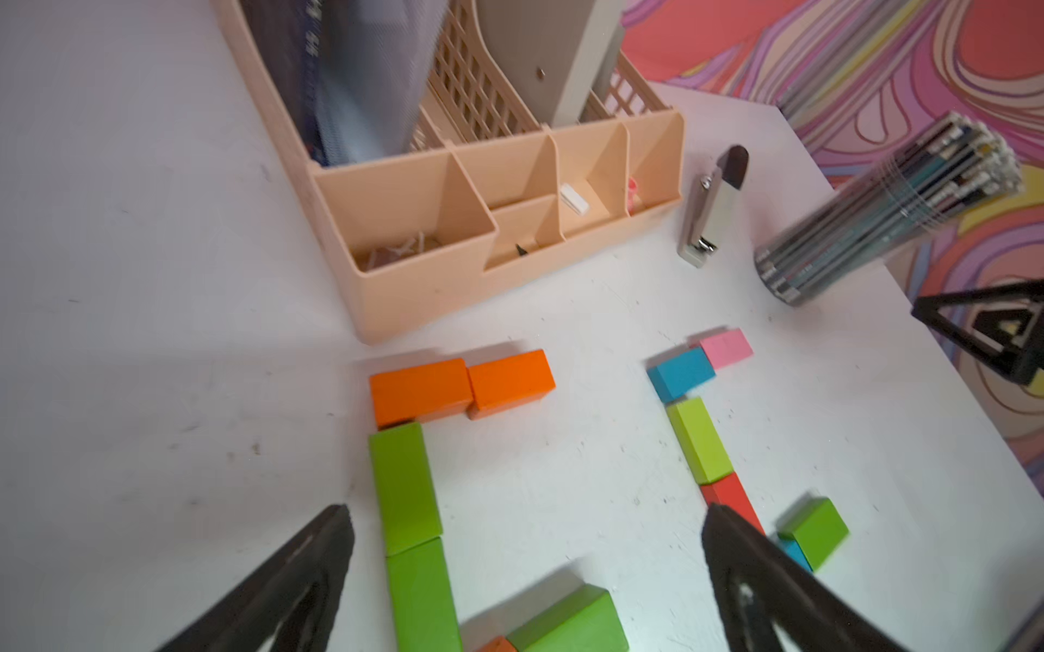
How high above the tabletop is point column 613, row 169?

~6.1cm

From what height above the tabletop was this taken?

~25.2cm

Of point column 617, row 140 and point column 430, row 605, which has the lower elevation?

point column 430, row 605

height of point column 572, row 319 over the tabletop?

~0.0cm

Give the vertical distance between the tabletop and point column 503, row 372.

~2.9cm

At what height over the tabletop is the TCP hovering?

~15.0cm

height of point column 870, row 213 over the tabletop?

~10.8cm

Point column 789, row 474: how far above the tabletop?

~0.0cm

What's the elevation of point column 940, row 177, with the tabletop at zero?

~15.7cm

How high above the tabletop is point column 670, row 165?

~5.6cm

